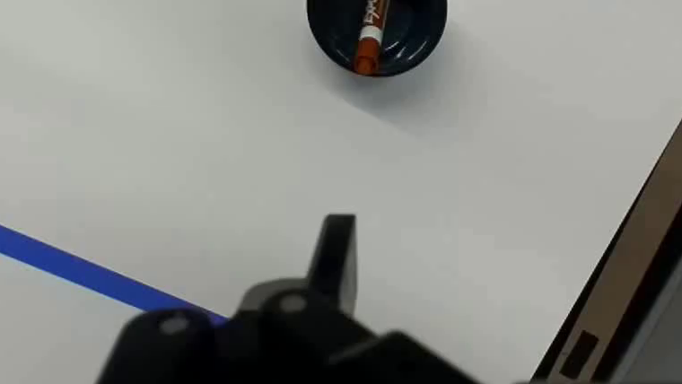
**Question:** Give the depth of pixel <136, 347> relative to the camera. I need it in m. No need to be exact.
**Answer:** 0.11 m

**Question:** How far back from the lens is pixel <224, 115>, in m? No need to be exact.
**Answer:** 0.58 m

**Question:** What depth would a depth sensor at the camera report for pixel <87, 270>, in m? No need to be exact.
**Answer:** 0.61 m

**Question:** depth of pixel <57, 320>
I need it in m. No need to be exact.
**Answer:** 0.62 m

